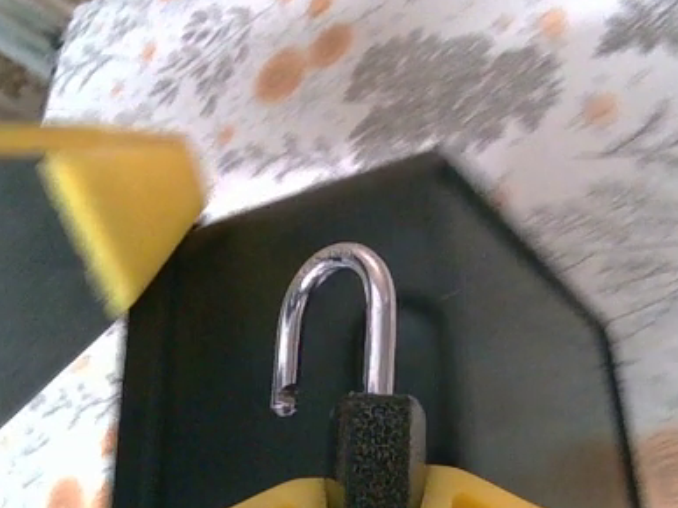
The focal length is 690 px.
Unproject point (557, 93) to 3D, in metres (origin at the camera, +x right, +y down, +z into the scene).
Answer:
(0.105, -0.077, 0.324)

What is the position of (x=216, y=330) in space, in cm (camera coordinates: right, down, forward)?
(-2.7, 1.7, 15.5)

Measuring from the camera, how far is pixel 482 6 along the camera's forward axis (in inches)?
14.48

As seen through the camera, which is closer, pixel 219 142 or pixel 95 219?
pixel 95 219

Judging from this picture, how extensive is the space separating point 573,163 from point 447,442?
22.0cm

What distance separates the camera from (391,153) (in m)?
0.37

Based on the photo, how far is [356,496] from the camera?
0.262 ft

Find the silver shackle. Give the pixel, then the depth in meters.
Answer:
(382, 330), 0.101 meters

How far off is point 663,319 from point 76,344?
0.721 ft

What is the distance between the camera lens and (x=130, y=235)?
14.2cm

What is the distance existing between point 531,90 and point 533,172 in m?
0.04

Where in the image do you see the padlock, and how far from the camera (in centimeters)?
(374, 442), 8.2 centimeters

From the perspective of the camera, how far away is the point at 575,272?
29.2 cm

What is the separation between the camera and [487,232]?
0.16m

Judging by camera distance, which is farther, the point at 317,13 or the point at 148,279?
the point at 317,13

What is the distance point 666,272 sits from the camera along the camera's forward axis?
0.27 m

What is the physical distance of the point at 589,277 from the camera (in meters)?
0.29

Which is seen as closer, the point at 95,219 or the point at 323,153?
the point at 95,219

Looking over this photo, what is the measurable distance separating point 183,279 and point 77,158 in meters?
0.04
